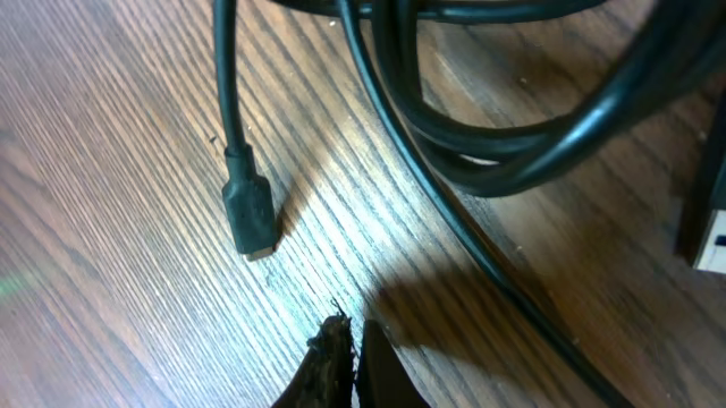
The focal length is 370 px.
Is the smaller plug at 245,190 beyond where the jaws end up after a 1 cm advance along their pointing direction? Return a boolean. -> true
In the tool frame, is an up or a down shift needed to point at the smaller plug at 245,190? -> up
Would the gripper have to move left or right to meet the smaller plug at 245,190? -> left
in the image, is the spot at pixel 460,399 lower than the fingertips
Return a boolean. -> true
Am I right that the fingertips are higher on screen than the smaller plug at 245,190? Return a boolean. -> false
